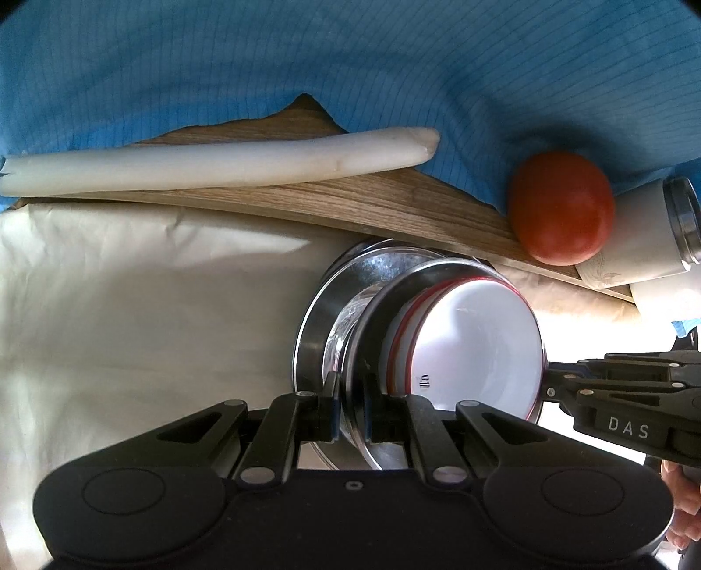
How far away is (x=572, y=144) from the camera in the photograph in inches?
5.64

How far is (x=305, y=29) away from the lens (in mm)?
113

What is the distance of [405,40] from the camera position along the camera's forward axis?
0.125 metres

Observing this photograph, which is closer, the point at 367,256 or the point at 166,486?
the point at 166,486

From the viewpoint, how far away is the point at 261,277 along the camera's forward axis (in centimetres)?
19.6

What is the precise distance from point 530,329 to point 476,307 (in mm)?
36

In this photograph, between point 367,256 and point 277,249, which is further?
point 277,249

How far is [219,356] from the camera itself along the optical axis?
0.181 meters

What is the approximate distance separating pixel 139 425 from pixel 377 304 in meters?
0.157

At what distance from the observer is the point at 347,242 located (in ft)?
0.693

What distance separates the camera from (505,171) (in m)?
0.179

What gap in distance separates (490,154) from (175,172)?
0.575 feet

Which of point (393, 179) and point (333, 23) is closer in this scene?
point (333, 23)

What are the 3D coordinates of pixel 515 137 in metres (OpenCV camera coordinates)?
(0.098, -0.101, 0.164)

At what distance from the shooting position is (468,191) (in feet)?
0.578

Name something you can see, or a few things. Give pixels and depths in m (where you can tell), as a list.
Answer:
- wooden board (351, 202): 0.157 m
- wide steel plate (312, 325): 0.167 m
- white steel-rimmed jar (653, 233)
- steel bowl (373, 333): 0.137 m
- red tomato (561, 208): 0.146 m
- long white radish (210, 162): 0.122 m

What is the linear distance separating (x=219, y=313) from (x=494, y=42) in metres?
0.213

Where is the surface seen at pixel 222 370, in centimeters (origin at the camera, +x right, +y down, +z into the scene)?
(-7.8, 4.0, 18.0)
